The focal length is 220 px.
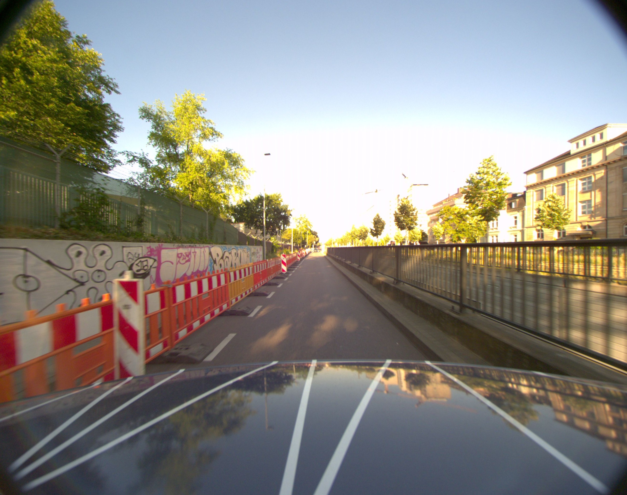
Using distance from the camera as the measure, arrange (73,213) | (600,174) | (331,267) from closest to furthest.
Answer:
(73,213), (331,267), (600,174)

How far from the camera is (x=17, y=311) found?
11.6ft

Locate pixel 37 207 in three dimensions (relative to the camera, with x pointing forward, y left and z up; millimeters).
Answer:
(5132, 6471, 998)

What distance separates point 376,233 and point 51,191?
29456 mm

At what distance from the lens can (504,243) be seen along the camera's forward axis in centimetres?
4871

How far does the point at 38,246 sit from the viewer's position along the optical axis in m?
3.93

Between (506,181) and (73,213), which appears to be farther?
(506,181)

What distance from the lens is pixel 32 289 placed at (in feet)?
12.3

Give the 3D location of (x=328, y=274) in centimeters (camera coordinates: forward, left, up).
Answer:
(1319, -83, -148)

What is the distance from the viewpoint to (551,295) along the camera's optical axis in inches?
263

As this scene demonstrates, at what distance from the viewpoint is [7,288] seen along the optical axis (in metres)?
3.43

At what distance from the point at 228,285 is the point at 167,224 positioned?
6.22 meters

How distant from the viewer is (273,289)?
933 cm

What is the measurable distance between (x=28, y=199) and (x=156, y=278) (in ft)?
10.2

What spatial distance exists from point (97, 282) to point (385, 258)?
23.4ft

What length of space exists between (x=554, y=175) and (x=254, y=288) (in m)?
56.5

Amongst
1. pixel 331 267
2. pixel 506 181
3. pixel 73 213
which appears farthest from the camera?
pixel 331 267

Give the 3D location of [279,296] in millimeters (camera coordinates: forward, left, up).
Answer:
(7779, 1262, -1640)

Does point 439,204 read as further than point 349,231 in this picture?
Yes

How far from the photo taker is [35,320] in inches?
150

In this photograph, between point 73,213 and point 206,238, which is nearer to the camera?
point 73,213

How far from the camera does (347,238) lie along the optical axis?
60534 millimetres

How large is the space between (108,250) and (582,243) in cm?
5089
